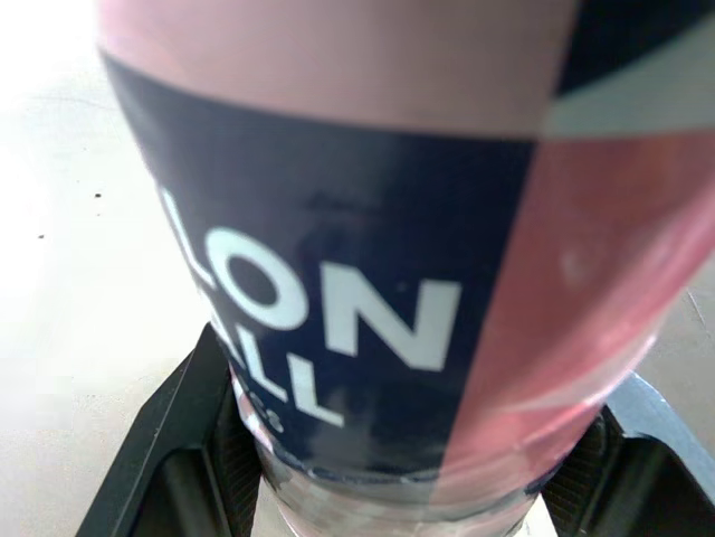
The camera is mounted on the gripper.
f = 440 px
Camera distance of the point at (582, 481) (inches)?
2.6 inches
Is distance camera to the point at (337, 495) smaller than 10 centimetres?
yes
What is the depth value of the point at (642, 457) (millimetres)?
60 millimetres
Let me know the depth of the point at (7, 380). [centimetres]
11.6 centimetres
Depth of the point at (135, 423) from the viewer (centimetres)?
6.2 centimetres
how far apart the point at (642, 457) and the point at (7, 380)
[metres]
0.144 metres
